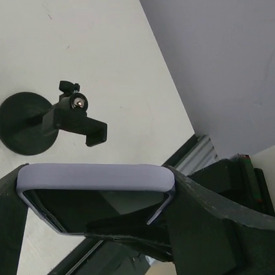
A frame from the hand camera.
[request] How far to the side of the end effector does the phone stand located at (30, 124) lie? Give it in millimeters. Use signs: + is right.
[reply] -118
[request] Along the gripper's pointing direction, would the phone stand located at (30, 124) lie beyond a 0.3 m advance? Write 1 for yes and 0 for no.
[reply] 0
